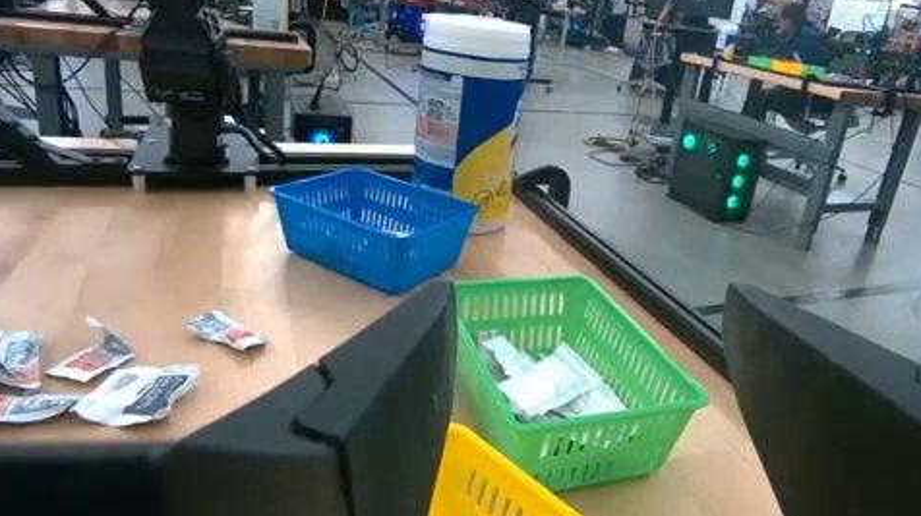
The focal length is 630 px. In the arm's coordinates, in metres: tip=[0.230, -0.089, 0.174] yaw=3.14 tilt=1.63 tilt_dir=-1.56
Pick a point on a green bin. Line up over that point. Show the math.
Green bin: pixel (575, 453)
Spot straight below the gripper: below the picture
Gap right in the picture ~ 0.042 m
Gap up in the picture ~ 0.185 m
Picture right, in the arm's axes = (cos(yaw), sin(yaw)) = (cos(3.14), sin(3.14)) = (-1.000, 0.002)
Picture up, in the arm's axes = (-sin(yaw), cos(yaw)) = (-0.002, -1.000)
Move = gap right * picture right + gap up * picture up = 0.042 * (-1.000, 0.002) + 0.185 * (-0.002, -1.000) = (-0.042, -0.185) m
Goal = tip + move = (0.230, -0.089) + (-0.042, -0.185) = (0.188, -0.274) m
Length of the move = sqrt((-0.042)**2 + (-0.185)**2) = 0.190 m
Lined up already (within 0.02 m)? 0.190 >= 0.02, so no
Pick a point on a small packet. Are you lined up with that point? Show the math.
Small packet: pixel (215, 327)
Spot straight below the gripper: below the picture
Gap right in the picture ~ -0.204 m
Gap up in the picture ~ 0.302 m
Picture right, in the arm's axes = (cos(yaw), sin(yaw)) = (cos(3.14), sin(3.14)) = (-1.000, 0.002)
Picture up, in the arm's axes = (-sin(yaw), cos(yaw)) = (-0.002, -1.000)
Move = gap right * picture right + gap up * picture up = -0.204 * (-1.000, 0.002) + 0.302 * (-0.002, -1.000) = (0.203, -0.302) m
Goal = tip + move = (0.230, -0.089) + (0.203, -0.302) = (0.433, -0.391) m
Length of the move = sqrt(0.203**2 + (-0.302)**2) = 0.364 m
Lined up (within 0.02 m)? 0.364 >= 0.02, so no
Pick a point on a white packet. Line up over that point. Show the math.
White packet: pixel (132, 399)
Spot straight below the gripper: below the picture
Gap right in the picture ~ -0.210 m
Gap up in the picture ~ 0.212 m
Picture right, in the arm's axes = (cos(yaw), sin(yaw)) = (cos(3.14), sin(3.14)) = (-1.000, 0.002)
Picture up, in the arm's axes = (-sin(yaw), cos(yaw)) = (-0.002, -1.000)
Move = gap right * picture right + gap up * picture up = -0.210 * (-1.000, 0.002) + 0.212 * (-0.002, -1.000) = (0.210, -0.212) m
Goal = tip + move = (0.230, -0.089) + (0.210, -0.212) = (0.440, -0.301) m
Length of the move = sqrt(0.210**2 + (-0.212)**2) = 0.298 m
Lined up already (within 0.02 m)? 0.298 >= 0.02, so no
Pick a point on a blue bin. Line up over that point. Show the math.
Blue bin: pixel (391, 254)
Spot straight below the gripper: below the picture
Gap right in the picture ~ -0.098 m
Gap up in the picture ~ 0.379 m
Picture right, in the arm's axes = (cos(yaw), sin(yaw)) = (cos(3.14), sin(3.14)) = (-1.000, 0.002)
Picture up, in the arm's axes = (-sin(yaw), cos(yaw)) = (-0.002, -1.000)
Move = gap right * picture right + gap up * picture up = -0.098 * (-1.000, 0.002) + 0.379 * (-0.002, -1.000) = (0.097, -0.379) m
Goal = tip + move = (0.230, -0.089) + (0.097, -0.379) = (0.327, -0.468) m
Length of the move = sqrt(0.097**2 + (-0.379)**2) = 0.391 m
Lined up already (within 0.02 m)? 0.391 >= 0.02, so no
